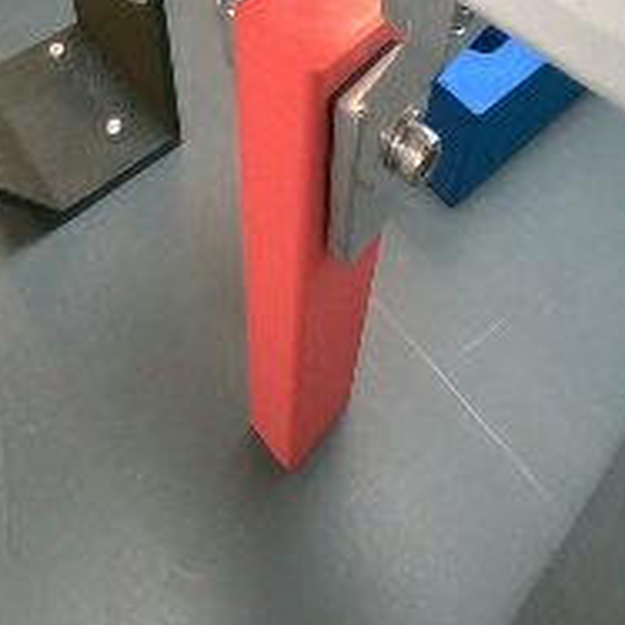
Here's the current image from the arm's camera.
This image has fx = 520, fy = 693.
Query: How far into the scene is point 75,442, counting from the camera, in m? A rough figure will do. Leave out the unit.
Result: 0.22
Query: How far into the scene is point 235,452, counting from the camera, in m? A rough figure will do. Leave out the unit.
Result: 0.23
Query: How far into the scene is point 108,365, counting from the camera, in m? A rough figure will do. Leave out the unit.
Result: 0.24
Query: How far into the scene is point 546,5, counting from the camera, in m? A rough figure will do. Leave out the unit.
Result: 0.06
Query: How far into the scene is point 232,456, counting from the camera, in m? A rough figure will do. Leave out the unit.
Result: 0.23
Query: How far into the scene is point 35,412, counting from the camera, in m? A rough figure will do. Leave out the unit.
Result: 0.23
